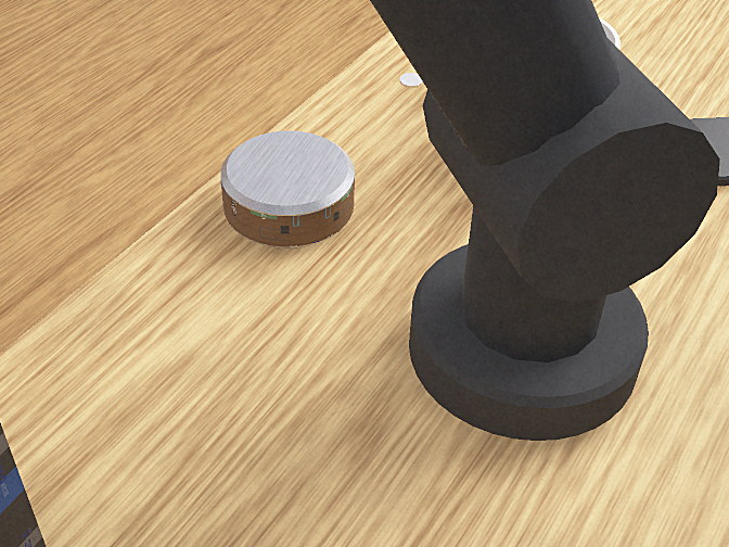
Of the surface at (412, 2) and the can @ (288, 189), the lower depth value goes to the surface at (412, 2).
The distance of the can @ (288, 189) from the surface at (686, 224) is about 0.254 metres.
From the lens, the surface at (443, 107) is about 0.415 metres away.
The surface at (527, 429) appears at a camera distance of 0.514 metres.
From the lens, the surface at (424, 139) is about 0.715 metres away.
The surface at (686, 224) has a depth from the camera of 0.452 metres.
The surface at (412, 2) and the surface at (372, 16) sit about 2.366 metres from each other.
